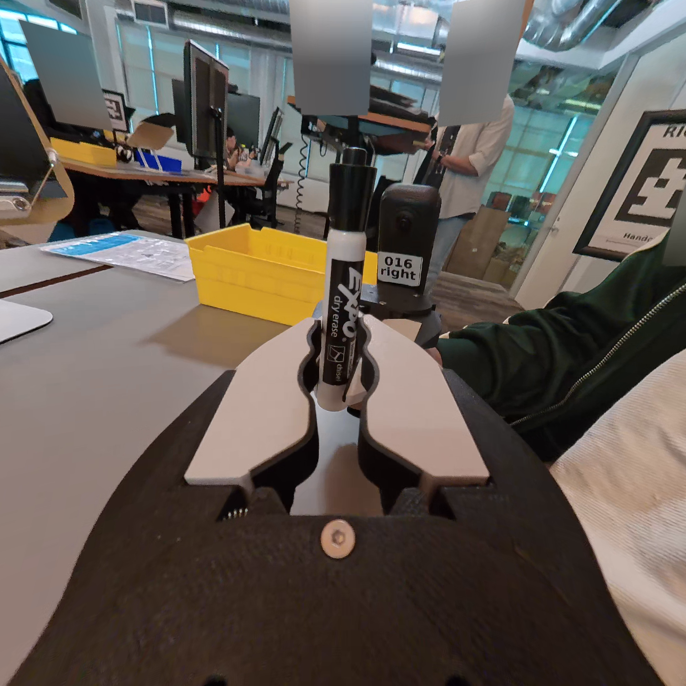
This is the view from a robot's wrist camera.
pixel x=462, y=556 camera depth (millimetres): 48
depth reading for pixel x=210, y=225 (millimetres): 3097
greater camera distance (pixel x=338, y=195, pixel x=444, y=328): pixel x=444, y=328
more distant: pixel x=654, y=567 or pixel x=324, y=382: pixel x=654, y=567
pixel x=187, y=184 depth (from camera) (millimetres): 2548
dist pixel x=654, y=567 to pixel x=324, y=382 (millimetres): 254
